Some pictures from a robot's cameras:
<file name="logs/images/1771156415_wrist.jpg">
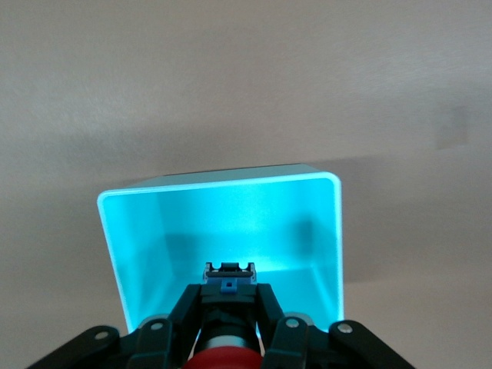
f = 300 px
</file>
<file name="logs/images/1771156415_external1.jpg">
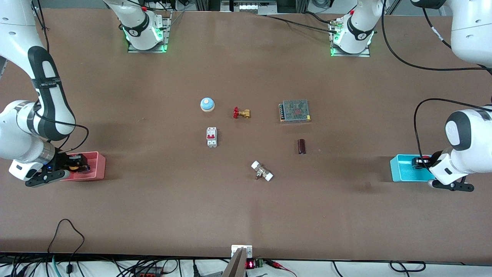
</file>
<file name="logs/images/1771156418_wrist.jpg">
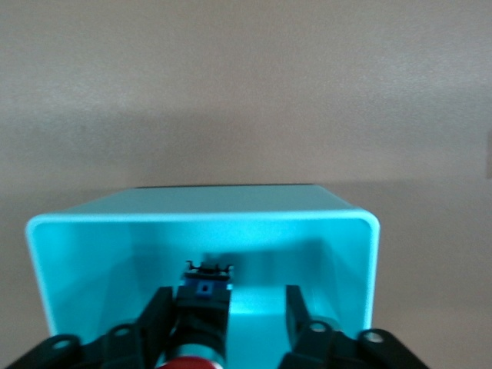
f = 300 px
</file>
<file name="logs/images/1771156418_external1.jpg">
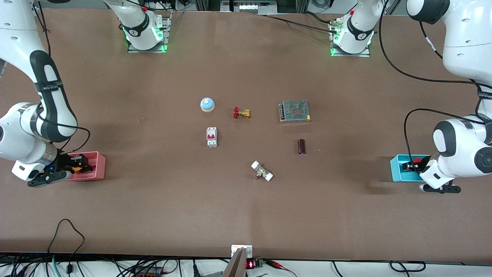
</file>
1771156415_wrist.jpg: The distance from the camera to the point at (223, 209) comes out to 0.246 metres.
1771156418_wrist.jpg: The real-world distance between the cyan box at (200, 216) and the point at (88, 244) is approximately 0.075 metres.
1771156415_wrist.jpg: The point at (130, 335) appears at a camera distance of 0.117 metres.
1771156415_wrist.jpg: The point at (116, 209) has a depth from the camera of 0.188 metres.
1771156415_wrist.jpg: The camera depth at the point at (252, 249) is 0.254 metres.
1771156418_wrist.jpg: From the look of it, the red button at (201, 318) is 0.133 metres from the camera.
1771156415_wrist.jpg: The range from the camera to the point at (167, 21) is 0.213 metres.
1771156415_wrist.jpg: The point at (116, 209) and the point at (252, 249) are 0.115 metres apart.
